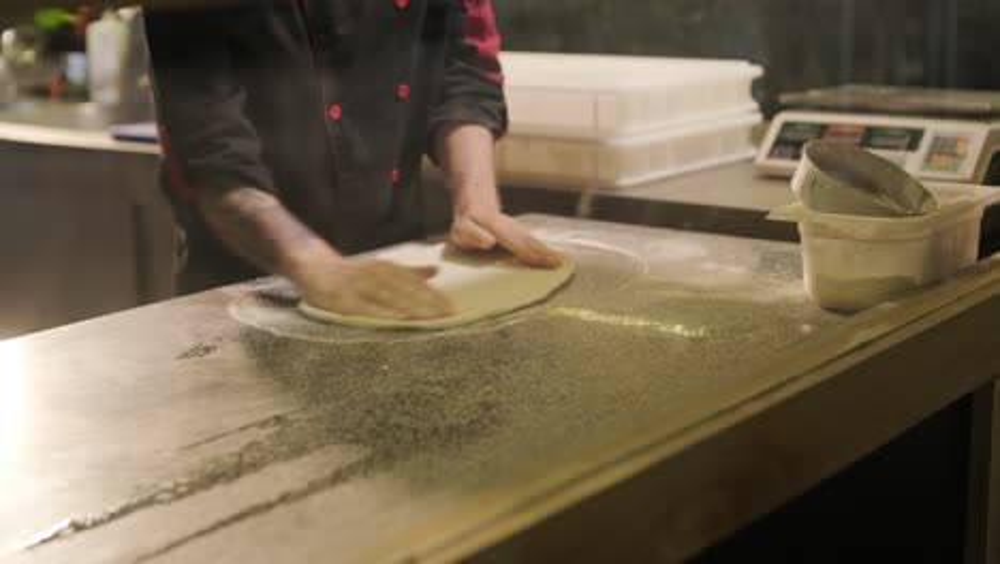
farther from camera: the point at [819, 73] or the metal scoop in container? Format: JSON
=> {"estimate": "point at [819, 73]"}
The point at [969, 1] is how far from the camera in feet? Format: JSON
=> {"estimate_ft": 9.1}
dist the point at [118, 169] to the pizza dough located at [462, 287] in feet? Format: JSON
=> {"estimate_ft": 1.5}
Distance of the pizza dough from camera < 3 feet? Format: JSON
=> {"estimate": false}
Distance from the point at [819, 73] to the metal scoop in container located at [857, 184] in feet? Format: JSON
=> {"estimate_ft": 2.7}
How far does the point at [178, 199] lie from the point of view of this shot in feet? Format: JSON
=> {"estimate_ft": 6.9}
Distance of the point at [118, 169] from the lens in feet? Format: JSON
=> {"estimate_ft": 7.4}
